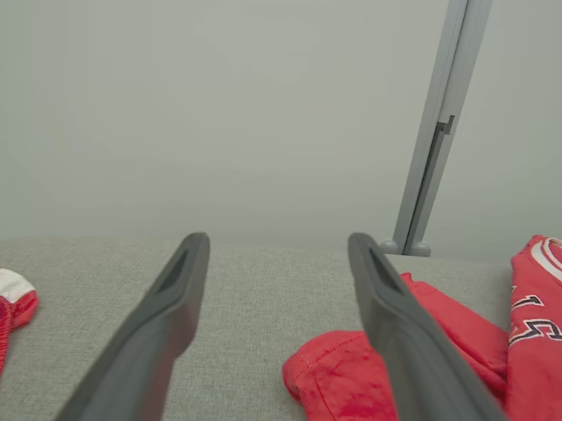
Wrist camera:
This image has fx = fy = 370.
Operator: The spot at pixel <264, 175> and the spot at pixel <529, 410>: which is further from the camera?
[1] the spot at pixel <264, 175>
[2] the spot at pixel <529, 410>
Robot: [1] the spot at pixel <264, 175>
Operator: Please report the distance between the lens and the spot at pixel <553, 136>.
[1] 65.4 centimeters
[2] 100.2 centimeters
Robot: [1] 65.4 centimeters
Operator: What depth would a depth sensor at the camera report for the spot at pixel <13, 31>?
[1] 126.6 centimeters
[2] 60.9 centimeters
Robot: [2] 60.9 centimeters
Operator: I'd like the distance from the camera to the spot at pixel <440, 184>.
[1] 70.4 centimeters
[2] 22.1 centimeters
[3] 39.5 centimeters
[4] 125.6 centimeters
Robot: [1] 70.4 centimeters
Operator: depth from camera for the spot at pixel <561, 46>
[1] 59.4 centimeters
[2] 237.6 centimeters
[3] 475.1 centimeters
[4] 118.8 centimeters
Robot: [1] 59.4 centimeters
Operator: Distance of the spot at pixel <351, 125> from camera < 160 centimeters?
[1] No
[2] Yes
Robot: [2] Yes
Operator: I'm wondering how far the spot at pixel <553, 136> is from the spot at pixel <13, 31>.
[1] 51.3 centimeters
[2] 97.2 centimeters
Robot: [2] 97.2 centimeters
